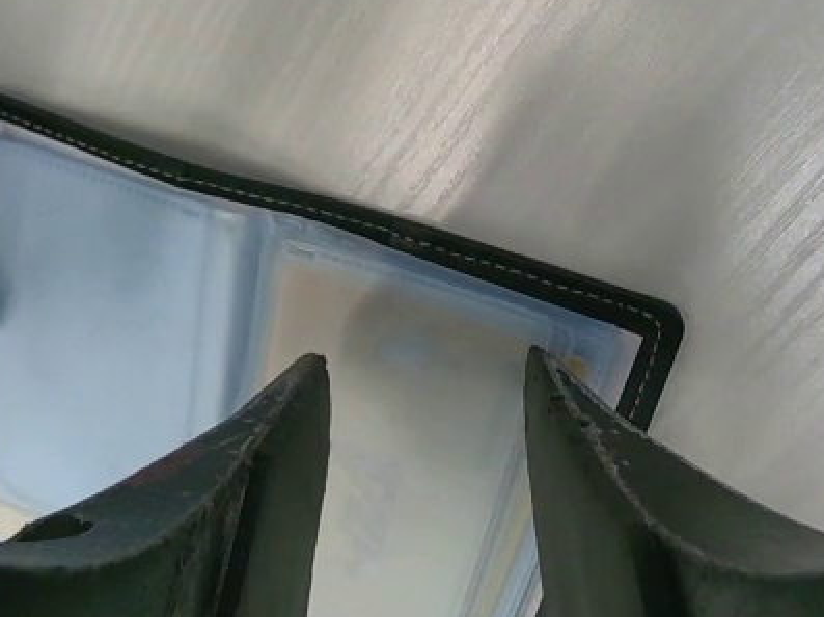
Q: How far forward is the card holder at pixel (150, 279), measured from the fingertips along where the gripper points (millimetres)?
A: 28
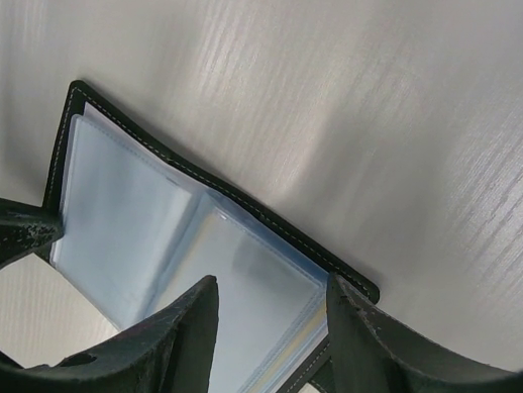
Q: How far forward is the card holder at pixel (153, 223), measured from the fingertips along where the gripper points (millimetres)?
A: 34
